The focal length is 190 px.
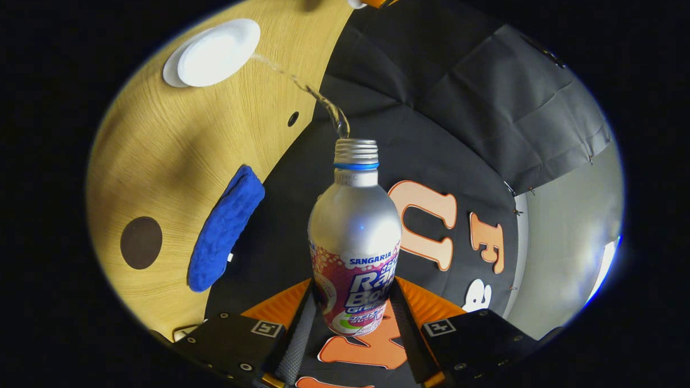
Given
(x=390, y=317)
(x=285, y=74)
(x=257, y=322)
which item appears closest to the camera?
(x=257, y=322)

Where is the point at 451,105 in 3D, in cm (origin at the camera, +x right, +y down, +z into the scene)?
(46.2, -44.9, 60.9)

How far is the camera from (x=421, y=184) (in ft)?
1.85

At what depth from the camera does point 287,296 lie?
100 millimetres

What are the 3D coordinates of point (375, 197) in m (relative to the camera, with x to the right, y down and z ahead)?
(0.016, 0.002, 0.096)

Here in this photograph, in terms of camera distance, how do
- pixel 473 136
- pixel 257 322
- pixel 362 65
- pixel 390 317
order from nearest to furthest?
1. pixel 257 322
2. pixel 390 317
3. pixel 362 65
4. pixel 473 136

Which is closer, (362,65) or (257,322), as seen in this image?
(257,322)

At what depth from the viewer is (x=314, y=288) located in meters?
0.12

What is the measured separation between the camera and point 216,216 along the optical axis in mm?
272

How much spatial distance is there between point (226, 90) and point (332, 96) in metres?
0.49

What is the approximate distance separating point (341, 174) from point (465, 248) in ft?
2.10

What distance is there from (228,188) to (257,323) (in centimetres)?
30.9

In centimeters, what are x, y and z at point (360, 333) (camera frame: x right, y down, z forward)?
(1.2, 14.3, 11.7)

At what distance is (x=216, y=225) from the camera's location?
27.4 cm

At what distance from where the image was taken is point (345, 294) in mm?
98

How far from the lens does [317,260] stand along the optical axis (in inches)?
3.99

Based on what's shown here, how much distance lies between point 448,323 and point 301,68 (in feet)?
1.64

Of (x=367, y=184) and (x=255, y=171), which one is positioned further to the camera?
(x=255, y=171)

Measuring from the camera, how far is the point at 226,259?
34.2 cm

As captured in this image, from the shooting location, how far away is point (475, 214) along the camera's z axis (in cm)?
60.0

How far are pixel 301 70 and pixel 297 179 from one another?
0.32 meters

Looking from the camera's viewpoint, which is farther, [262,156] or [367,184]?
[262,156]

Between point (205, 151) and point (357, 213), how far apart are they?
245mm
